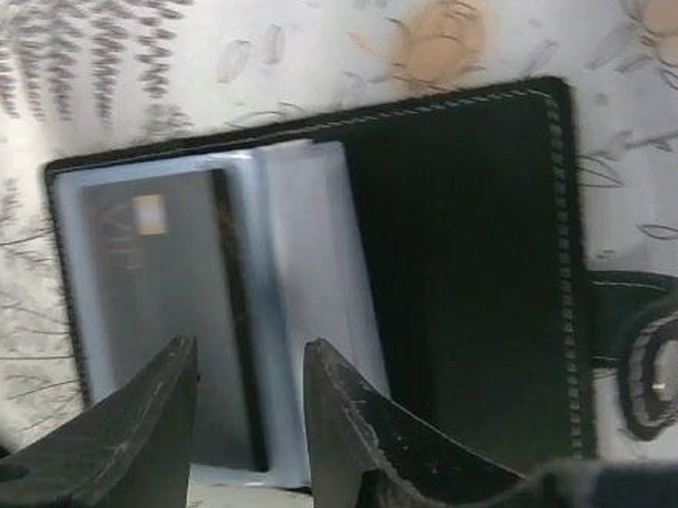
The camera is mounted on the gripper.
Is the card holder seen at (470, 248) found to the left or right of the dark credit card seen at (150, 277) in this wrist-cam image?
right

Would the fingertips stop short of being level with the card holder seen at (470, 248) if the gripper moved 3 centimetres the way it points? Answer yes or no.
no

